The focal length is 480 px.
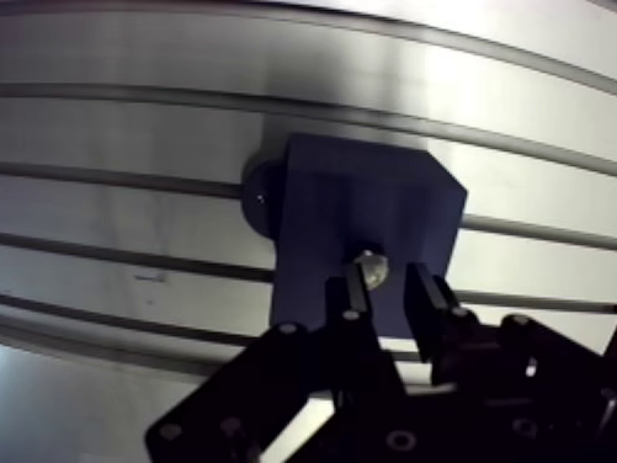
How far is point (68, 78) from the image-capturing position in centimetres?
23.0

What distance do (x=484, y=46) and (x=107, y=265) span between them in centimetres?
25.8

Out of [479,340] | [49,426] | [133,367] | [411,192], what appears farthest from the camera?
[49,426]

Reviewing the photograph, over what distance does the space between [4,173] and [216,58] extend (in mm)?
156

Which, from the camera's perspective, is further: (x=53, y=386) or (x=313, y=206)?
(x=53, y=386)

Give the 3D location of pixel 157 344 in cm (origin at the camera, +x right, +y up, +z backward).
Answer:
(-10.2, -7.6, -30.2)

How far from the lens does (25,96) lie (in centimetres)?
23.6

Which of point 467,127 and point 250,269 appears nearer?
point 467,127

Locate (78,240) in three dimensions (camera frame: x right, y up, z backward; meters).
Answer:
(-0.143, -0.005, -0.269)

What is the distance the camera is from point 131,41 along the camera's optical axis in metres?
0.224

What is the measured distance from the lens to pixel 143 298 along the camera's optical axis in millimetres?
286

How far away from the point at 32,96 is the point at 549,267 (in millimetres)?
338

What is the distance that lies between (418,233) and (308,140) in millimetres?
73

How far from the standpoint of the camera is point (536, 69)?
232 mm

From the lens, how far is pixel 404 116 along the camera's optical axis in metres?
0.248

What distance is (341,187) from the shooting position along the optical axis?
18.5 cm

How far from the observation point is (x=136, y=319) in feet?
0.977

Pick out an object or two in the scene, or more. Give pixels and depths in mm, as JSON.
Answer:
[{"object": "aluminium table", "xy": [90, 134], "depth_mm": 244}, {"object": "blue block", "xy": [363, 203], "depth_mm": 188}]
